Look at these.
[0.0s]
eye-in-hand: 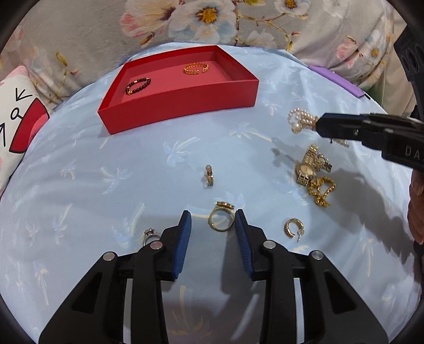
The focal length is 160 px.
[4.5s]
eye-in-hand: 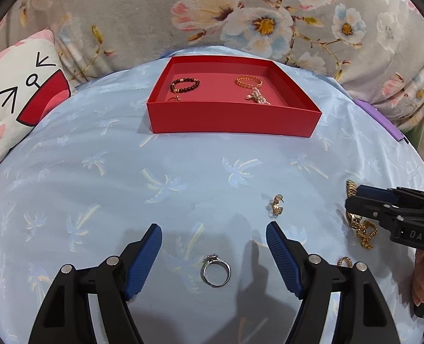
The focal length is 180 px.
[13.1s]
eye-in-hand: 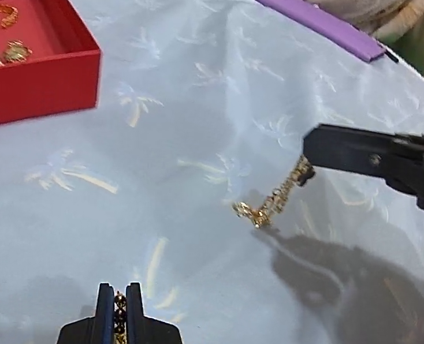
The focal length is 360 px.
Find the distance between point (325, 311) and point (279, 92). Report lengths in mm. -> 226 millimetres
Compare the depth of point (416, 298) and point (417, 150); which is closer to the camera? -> Point (417, 150)
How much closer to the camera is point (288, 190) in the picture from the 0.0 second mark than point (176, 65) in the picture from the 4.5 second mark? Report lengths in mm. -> 211 millimetres
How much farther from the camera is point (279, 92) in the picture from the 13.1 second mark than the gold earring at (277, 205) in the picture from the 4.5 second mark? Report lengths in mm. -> 192 millimetres
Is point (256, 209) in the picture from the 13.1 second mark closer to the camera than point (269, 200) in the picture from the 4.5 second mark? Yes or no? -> No
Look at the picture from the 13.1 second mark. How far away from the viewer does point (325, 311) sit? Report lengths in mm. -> 174 millimetres
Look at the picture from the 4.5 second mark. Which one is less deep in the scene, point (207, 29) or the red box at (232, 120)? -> The red box at (232, 120)
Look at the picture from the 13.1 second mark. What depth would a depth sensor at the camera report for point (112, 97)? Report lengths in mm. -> 266 millimetres
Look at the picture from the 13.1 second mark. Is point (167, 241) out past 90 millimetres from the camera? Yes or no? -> Yes
